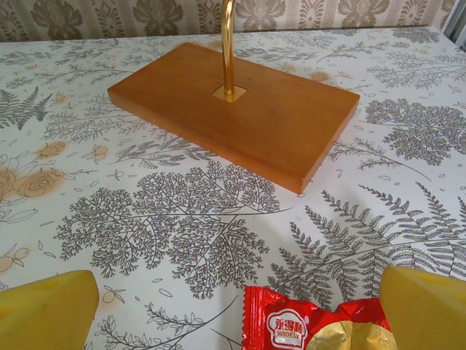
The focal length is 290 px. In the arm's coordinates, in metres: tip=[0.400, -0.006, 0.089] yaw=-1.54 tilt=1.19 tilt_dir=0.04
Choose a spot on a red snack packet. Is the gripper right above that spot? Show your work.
Red snack packet: pixel (305, 325)
Going straight down, the gripper lands at: (242, 331)
Gap right in the image: about 0.031 m
Gap up in the image: about 0.001 m
Image right, in the arm's axes = (cos(yaw), sin(yaw)) = (cos(-1.54), sin(-1.54)) = (0.031, -1.000)
Image up, in the arm's axes = (-sin(yaw), cos(yaw)) = (1.000, 0.031)
Move = gap right * image right + gap up * image up = 0.031 * (0.031, -1.000) + 0.001 * (1.000, 0.031) = (0.002, -0.031) m
Target = tip + move = (0.400, -0.006) + (0.002, -0.031) = (0.402, -0.037) m
Distance to move = sqrt(0.002^2 + (-0.031)^2) = 0.031 m
Lined up (within 0.02 m)? 0.031 >= 0.02, so no
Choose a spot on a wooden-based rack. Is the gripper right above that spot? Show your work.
Wooden-based rack: pixel (240, 109)
Going straight down, the gripper lands at: (242, 331)
Gap right in the image: about 0.004 m
Gap up in the image: about 0.175 m
Image right, in the arm's axes = (cos(yaw), sin(yaw)) = (cos(-1.54), sin(-1.54)) = (0.031, -1.000)
Image up, in the arm's axes = (-sin(yaw), cos(yaw)) = (1.000, 0.031)
Move = gap right * image right + gap up * image up = 0.004 * (0.031, -1.000) + 0.175 * (1.000, 0.031) = (0.175, 0.001) m
Target = tip + move = (0.400, -0.006) + (0.175, 0.001) = (0.575, -0.005) m
Distance to move = sqrt(0.175^2 + 0.001^2) = 0.175 m
Lined up (within 0.02 m)? 0.175 >= 0.02, so no
